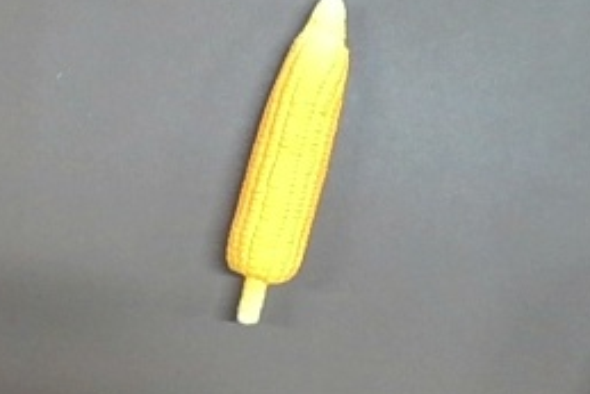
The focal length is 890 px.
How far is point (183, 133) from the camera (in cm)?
57.3
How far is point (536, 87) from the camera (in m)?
0.561
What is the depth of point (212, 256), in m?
0.586
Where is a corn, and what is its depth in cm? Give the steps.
Location: (295, 133)
Edge pixels: (254, 148), (327, 168)
Apparent size = sqrt((327 - 254)**2 + (168 - 148)**2) = 76 px
Real size ~ 4.6 cm
Depth = focal length * real size / apparent size = 890 * 4.6 / 76 = 53.9 cm
